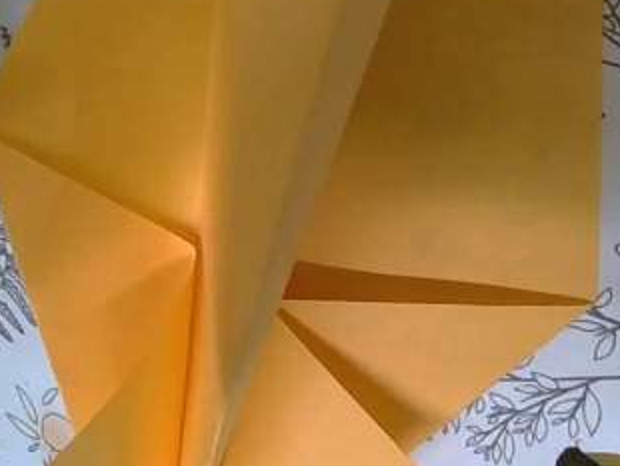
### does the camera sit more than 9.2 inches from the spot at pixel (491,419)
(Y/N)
N

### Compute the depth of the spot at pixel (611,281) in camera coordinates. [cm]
12.5

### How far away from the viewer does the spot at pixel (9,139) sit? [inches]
5.2

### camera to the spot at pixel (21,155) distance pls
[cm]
13.3

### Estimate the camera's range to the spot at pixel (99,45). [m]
0.126

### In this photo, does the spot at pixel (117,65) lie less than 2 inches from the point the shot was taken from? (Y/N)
N

